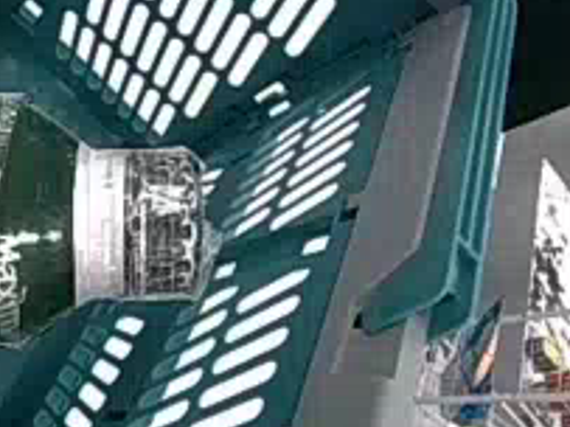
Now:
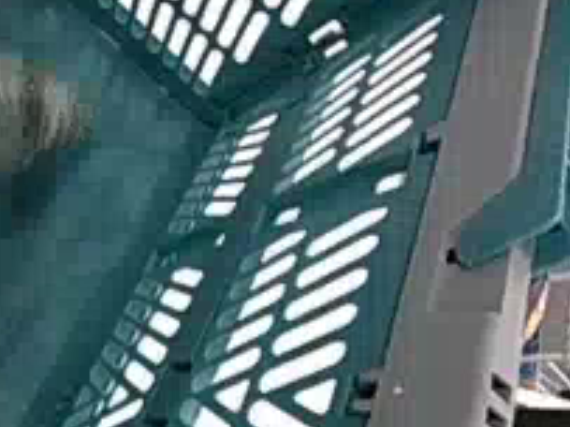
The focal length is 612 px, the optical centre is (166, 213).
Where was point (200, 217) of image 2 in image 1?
hidden
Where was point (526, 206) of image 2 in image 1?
[421, 279]
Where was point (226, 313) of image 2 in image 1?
[161, 364]
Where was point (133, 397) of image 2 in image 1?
out of view
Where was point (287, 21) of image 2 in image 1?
[234, 81]
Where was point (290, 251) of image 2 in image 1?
[223, 306]
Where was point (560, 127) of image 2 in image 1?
[454, 207]
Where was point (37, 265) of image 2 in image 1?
out of view
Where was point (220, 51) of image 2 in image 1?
[172, 106]
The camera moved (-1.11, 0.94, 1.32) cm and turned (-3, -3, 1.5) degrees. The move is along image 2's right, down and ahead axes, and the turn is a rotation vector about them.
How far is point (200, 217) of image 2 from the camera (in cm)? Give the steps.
Same point in image 1: hidden, so can't triangulate
Depth by eye ≈ 33.1 cm
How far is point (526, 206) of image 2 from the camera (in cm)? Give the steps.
Same point in image 1: (421, 279)
Lens distortion: small
Without the rotation = (421, 279) rotated by (3, 3, -1.5) degrees = (460, 241)
Shift in x = 460 − 526 = -66 px
Pixels from centre = 460 − 166 = 294 px
Depth = (focal length × move right − pixels from centre × move ahead) / shift = (612 × (-1.11) − 294 × 1.32) / (-66) = (-679.32 − 388.08) / (-66) = -1067.4 / (-66) = 16.2 cm
